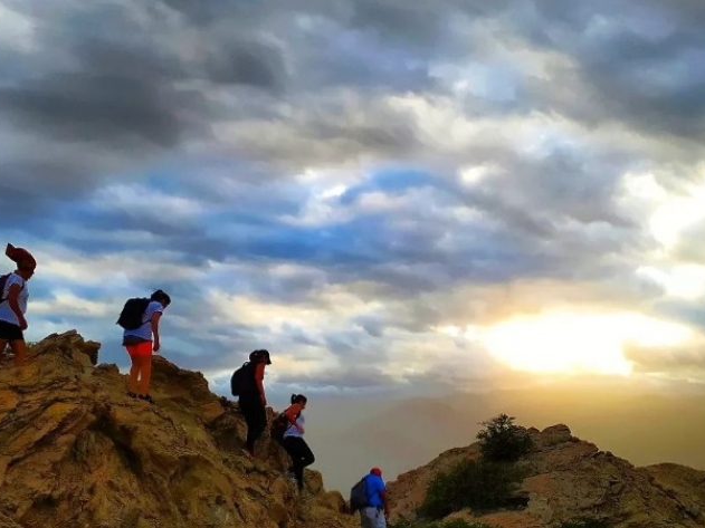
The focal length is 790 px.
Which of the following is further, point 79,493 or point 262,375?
point 262,375

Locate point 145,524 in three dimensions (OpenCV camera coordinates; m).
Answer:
(-2.99, 3.76, 11.44)

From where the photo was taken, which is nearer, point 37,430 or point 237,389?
point 37,430

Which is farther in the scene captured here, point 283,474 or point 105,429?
point 283,474

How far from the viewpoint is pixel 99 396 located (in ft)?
39.8

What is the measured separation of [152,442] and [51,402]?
5.68 ft

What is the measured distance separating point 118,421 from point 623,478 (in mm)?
19117

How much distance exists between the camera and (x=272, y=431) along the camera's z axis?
16.7m

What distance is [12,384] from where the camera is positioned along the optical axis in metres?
12.1

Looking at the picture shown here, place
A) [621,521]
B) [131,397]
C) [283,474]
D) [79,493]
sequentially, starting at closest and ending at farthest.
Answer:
[79,493], [131,397], [283,474], [621,521]

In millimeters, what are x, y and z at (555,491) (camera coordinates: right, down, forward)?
(6542, 7334, 25289)

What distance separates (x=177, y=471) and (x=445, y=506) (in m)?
16.3

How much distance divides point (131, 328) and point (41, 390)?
6.80 feet

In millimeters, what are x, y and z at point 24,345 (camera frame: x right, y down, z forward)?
(-5221, 1297, 12611)

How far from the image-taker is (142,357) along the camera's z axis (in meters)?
14.0

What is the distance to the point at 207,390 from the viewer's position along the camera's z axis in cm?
1686

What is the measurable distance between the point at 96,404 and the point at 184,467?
2046 mm

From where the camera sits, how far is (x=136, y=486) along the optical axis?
11920 mm

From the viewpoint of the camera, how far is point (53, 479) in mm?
10861

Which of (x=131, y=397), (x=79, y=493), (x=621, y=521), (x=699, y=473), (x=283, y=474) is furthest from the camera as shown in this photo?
(x=699, y=473)

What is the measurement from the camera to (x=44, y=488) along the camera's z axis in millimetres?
10658

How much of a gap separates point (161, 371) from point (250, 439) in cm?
237

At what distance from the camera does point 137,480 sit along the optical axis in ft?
39.8
